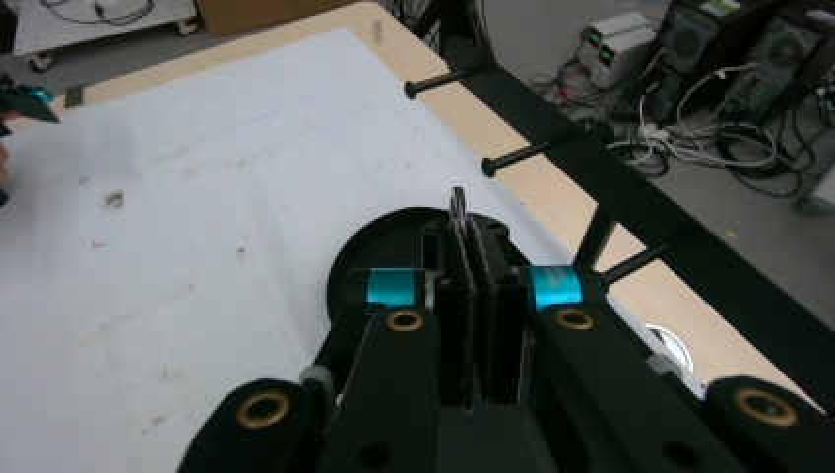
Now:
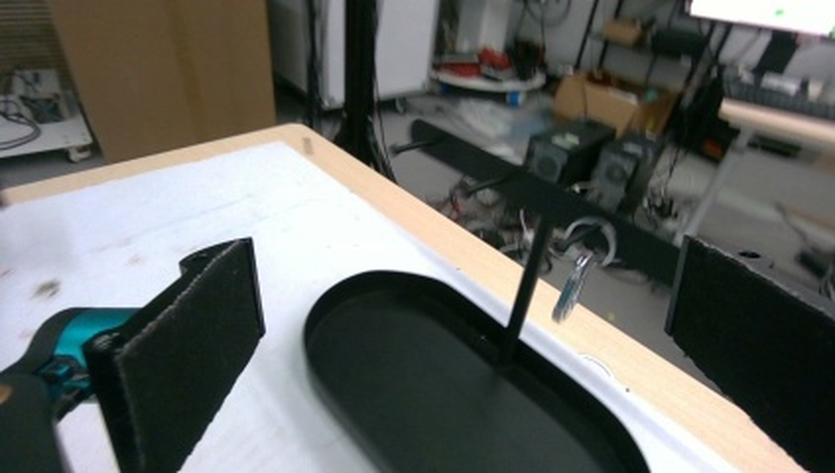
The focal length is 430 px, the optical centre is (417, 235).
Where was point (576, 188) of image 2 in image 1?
[720, 73]
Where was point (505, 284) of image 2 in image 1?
[578, 223]
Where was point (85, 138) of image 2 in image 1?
[191, 10]
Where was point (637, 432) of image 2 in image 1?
hidden
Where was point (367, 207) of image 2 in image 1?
[429, 117]
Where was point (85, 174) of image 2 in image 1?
[157, 68]
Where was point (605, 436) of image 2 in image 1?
hidden
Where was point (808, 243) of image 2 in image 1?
out of view
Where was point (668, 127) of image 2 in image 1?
out of view
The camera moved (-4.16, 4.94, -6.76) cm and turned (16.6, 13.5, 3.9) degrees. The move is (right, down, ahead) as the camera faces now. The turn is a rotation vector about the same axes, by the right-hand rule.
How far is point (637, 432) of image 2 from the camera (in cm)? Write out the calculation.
Match in image 1: hidden, so can't triangulate
Depth ≈ 34.2 cm
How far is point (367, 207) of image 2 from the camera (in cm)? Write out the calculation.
Match in image 1: (429, 117)
Lens distortion: small
Without the rotation = (429, 117) rotated by (-16.6, -13.5, -3.9) degrees = (323, 247)
Disparity in x = 323 - 367 = -44 px
Pixels from centre = 323 - 417 = -94 px
Depth = (focal length * move right - pixels from centre * move ahead) / disparity = (430 * (-4.16) - (-94) * (-6.76)) / (-44) = (-1788.8 - 635.44) / (-44) = -2424.24 / (-44) = 55.1 cm
